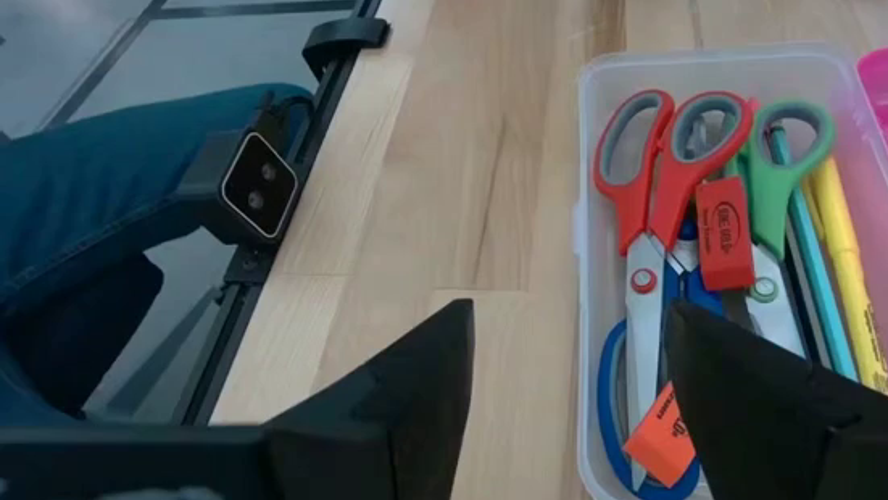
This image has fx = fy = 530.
Is it untrue that the yellow pen at [843, 247] is not right of the orange eraser at [661, 449]? Answer in JSON. -> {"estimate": "yes"}
Of the gripper's left or right sides in the wrist camera view, which one has the small red eraser at [721, 202]? Answer in JSON. -> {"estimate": "right"}
If the photo were flipped vertically, which side would the yellow pen at [843, 247] be on, right or left? Answer in JSON. -> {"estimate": "right"}
